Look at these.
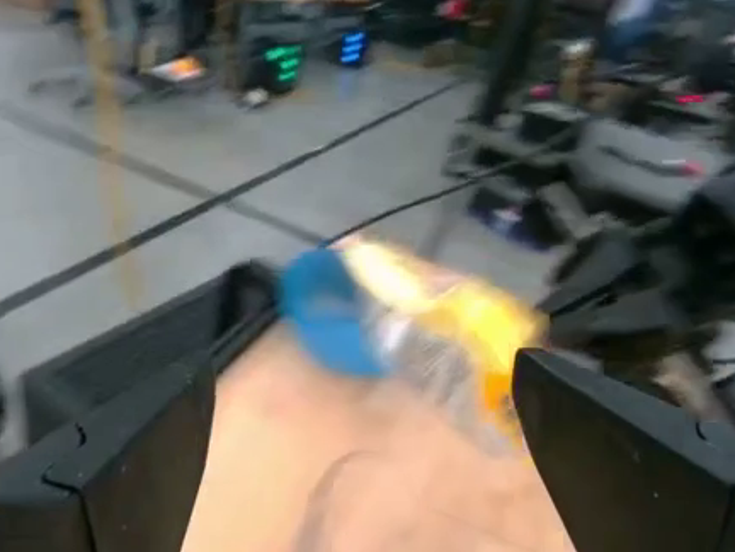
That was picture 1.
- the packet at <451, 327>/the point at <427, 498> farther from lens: The point at <427, 498>.
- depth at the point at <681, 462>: 6.8 cm.
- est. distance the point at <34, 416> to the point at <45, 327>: 101.9 cm.
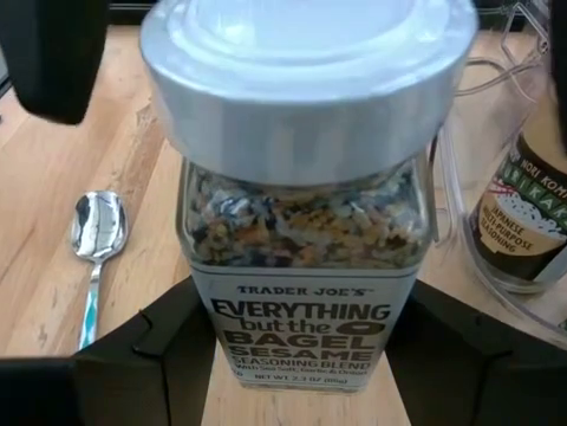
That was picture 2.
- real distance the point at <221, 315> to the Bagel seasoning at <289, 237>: 2.8 cm.
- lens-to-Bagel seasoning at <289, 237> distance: 5.9 cm.
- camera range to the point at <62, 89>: 6.0 cm.
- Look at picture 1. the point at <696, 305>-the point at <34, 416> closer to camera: The point at <696, 305>.
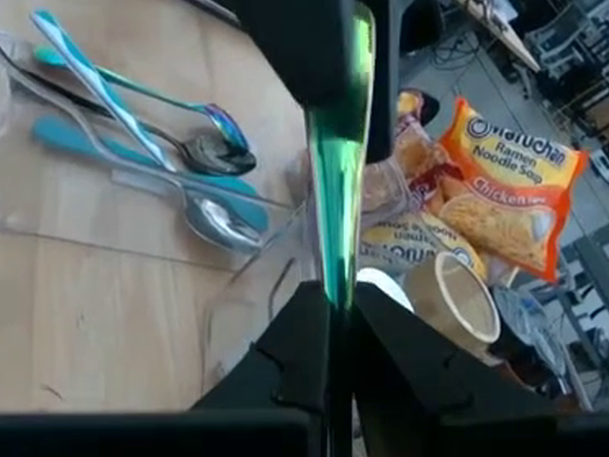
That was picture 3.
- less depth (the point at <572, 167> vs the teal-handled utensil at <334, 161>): The teal-handled utensil at <334, 161>.
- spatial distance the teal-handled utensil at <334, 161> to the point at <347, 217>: 1.0 cm.
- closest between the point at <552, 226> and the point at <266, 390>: The point at <266, 390>.
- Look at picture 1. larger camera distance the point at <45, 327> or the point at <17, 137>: The point at <17, 137>.
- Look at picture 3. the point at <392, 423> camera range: 7.2 cm.
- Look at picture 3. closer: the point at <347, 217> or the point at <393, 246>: The point at <347, 217>.
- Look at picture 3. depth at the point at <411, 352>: 7.4 cm.
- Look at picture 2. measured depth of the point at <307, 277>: 6.5 cm.
